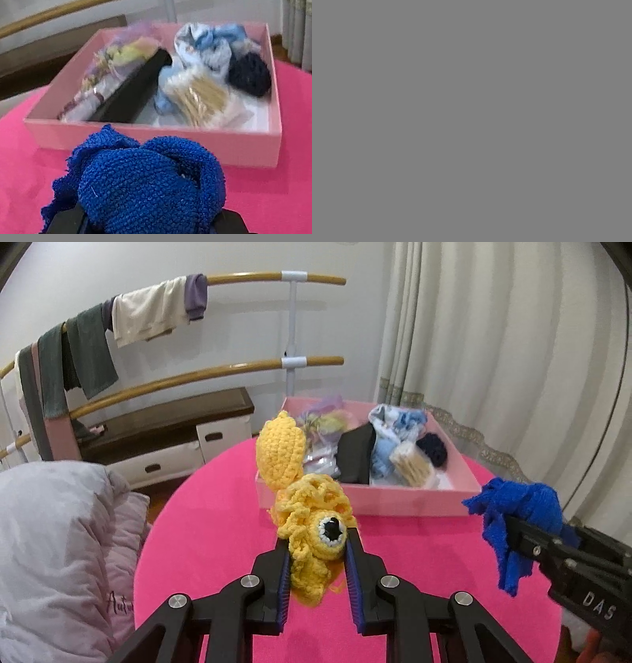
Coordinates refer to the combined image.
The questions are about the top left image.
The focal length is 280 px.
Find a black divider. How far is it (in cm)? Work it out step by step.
Position in the image: (135, 94)
Edge pixels: (123, 81), (147, 103)
Apparent size = √((147 − 123)² + (103 − 81)²) = 33 px
Physical size ≈ 4.0 cm
Distance from the camera = focal length × physical size ÷ apparent size = 280 × 4.0 ÷ 33 = 33.9 cm
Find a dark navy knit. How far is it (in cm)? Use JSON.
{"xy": [251, 73], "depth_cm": 33.3}
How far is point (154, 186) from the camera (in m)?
0.092
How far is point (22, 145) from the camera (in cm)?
36.2
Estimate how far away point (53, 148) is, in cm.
34.2
